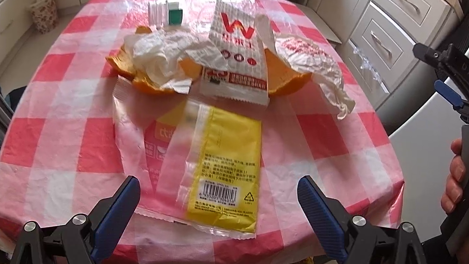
width of the yellow printed plastic wrapper in scene (centimetres):
5.2
the yellow printed plastic wrapper z-depth (centimetres):
14.0
